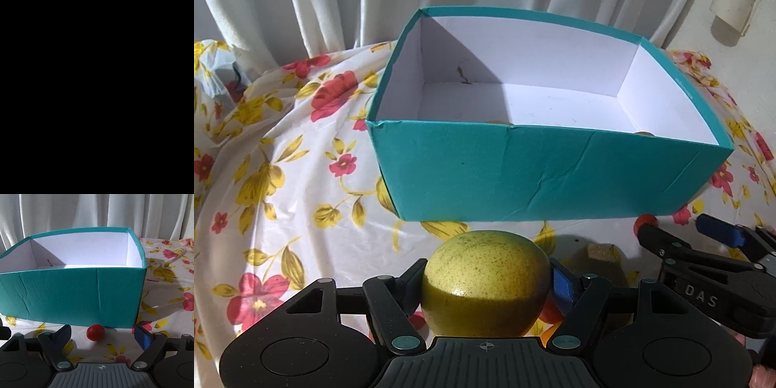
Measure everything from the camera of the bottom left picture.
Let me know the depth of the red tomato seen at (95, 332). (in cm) 18.0 cm.
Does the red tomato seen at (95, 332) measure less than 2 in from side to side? Yes.
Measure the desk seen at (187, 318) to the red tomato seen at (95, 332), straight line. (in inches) 6.9 in.
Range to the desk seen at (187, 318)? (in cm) 20.7 cm.
